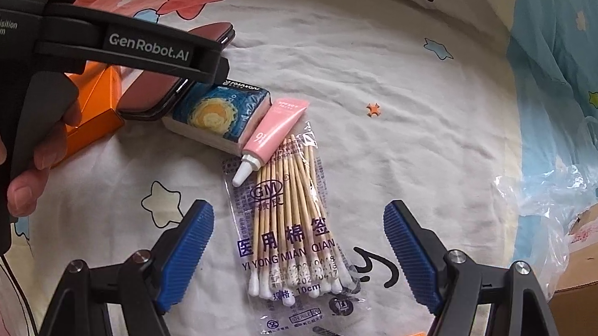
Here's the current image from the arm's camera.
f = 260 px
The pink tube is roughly 0.6 in across.
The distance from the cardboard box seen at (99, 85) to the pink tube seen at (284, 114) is 6.1 in.
